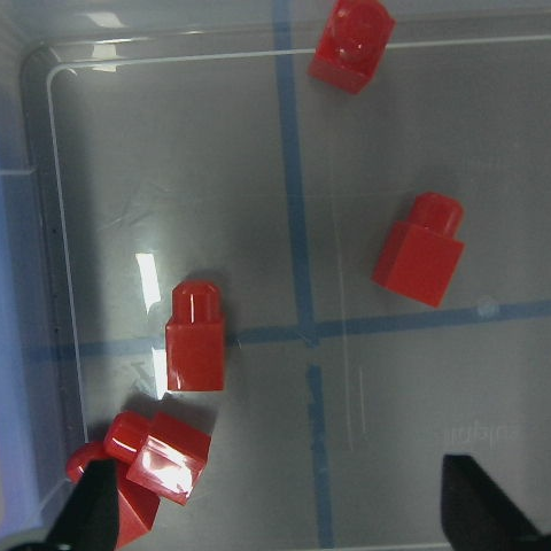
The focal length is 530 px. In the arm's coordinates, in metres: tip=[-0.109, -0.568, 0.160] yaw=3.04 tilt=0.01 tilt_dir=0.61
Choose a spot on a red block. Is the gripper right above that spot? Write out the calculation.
Red block: at (358, 29)
Going straight down, the gripper lands at: (258, 340)
Error right in the picture ≈ 0.048 m
Error up in the picture ≈ 0.163 m
Picture right, in the arm's axes = (cos(yaw), sin(yaw)) = (cos(3.04), sin(3.04)) = (-0.995, 0.101)
Picture up, in the arm's axes = (-sin(yaw), cos(yaw)) = (-0.101, -0.995)
Move = error right × picture right + error up × picture up = 0.048 × (-0.995, 0.101) + 0.163 × (-0.101, -0.995) = (-0.064, -0.157) m
Target = tip + move = (-0.109, -0.568) + (-0.064, -0.157) = (-0.173, -0.725) m
Length of the move = √((-0.064)² + (-0.157)²) = 0.170 m
Lined up (within 0.02 m)? 0.170 ≥ 0.02, so no
